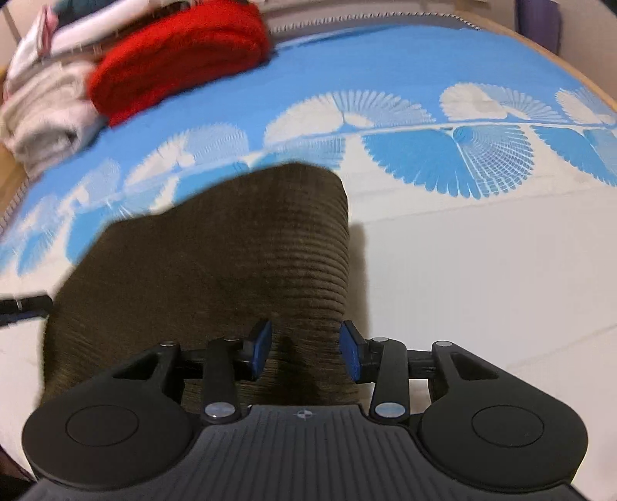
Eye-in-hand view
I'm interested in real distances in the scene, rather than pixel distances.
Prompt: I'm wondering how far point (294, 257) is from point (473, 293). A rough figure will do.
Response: ~173 millimetres

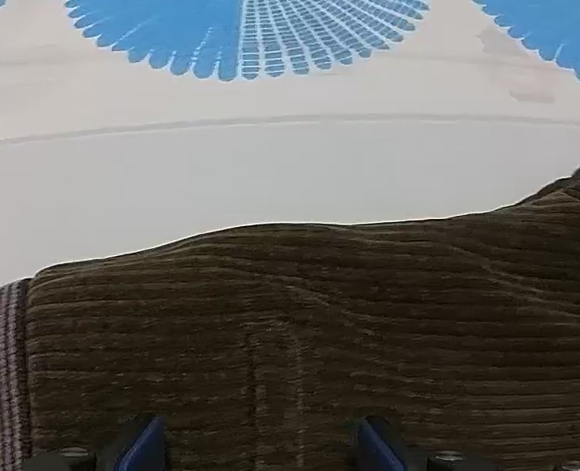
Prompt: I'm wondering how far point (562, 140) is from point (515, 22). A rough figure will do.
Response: ~121 millimetres

